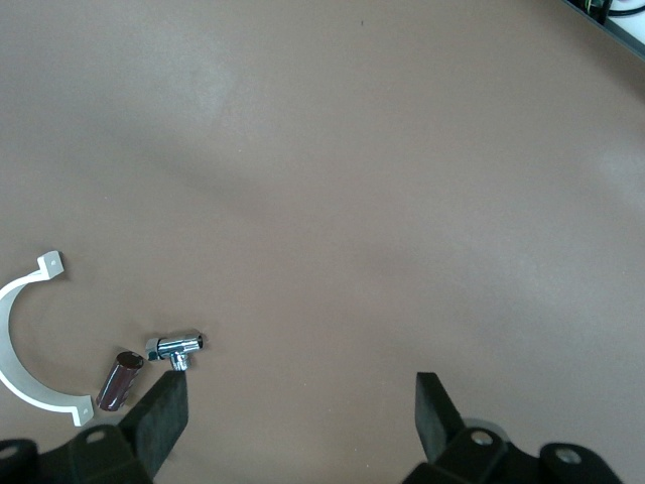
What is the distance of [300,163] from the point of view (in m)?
0.404

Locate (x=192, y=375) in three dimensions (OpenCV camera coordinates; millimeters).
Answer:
(-153, 149, 449)

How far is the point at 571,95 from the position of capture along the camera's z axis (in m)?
0.385

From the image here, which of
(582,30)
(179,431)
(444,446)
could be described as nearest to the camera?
(444,446)

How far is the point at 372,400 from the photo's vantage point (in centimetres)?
44.9

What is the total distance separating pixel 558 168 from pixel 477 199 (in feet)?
0.287

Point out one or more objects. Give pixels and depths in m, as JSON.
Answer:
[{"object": "small chrome fitting", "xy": [175, 348], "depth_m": 0.423}, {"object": "dark cylinder", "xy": [120, 380], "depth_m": 0.426}, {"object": "white curved clip", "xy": [9, 365], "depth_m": 0.442}]

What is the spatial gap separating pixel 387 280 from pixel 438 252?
6.2cm

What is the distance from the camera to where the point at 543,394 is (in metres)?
0.441

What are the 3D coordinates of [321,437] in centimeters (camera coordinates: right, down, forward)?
(-0.4, 22.5, 45.8)

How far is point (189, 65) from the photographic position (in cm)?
39.0

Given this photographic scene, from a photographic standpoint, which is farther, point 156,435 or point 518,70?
point 518,70

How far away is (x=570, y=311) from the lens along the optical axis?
16.67 inches

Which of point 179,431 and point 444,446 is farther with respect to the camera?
point 179,431

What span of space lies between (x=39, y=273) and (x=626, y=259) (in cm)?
62.7

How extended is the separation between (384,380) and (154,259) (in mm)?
290

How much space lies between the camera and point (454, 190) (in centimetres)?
40.4

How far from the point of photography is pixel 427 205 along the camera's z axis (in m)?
0.408
